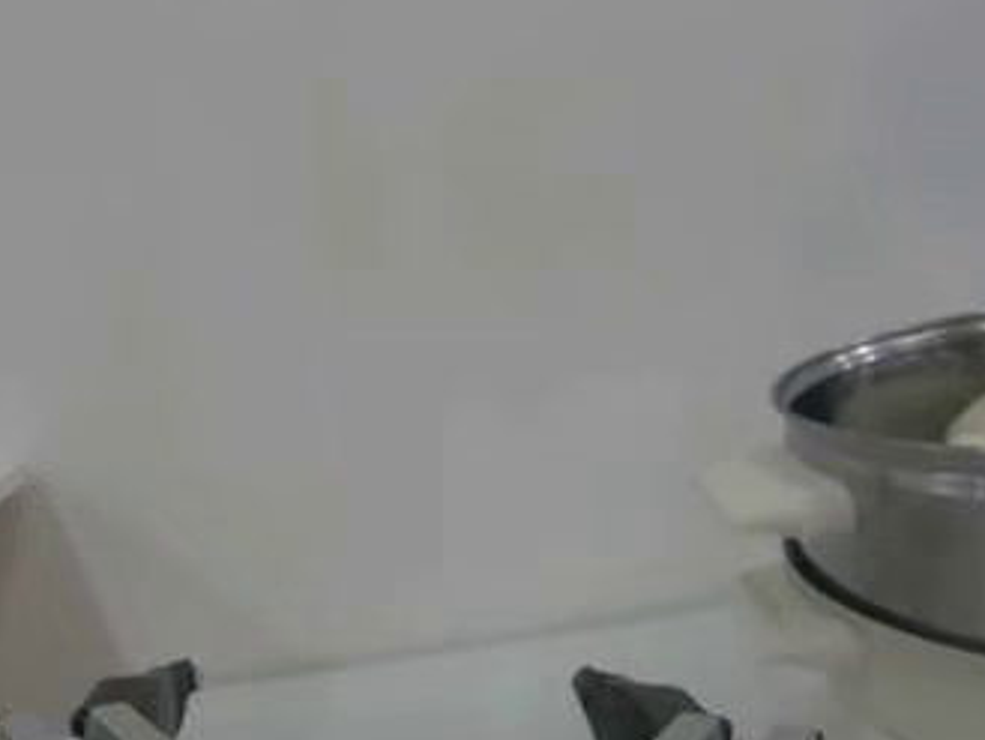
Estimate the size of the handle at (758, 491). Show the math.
True size: about 5.5 cm
Edges: (708, 491), (848, 491)
Size in the image = 848 - 708 = 140 px
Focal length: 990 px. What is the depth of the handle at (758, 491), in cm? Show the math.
Distance from the camera = focal length * true size / size in the image = 990 * 5.5 / 140 = 38.9 cm
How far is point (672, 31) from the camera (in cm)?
66.1
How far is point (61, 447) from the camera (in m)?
0.763
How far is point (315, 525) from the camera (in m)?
0.757
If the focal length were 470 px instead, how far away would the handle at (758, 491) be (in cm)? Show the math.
Distance from the camera = focal length * true size / size in the image = 470 * 5.5 / 140 = 18.5 cm
